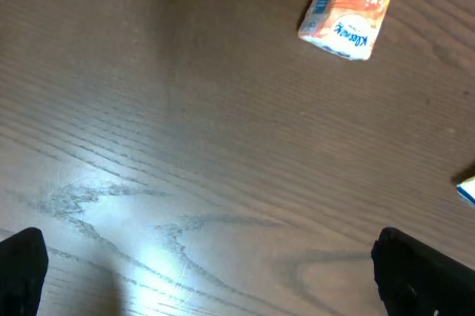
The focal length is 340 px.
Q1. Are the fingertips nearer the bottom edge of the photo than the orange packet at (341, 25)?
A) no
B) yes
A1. B)

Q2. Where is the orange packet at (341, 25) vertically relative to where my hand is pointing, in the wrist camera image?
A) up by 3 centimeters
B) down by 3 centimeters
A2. A)

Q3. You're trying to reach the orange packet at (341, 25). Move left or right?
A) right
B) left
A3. A)

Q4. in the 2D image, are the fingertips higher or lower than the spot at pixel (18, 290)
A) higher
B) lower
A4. A)

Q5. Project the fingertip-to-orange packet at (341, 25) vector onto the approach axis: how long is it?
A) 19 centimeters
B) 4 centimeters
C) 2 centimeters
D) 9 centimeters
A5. A)

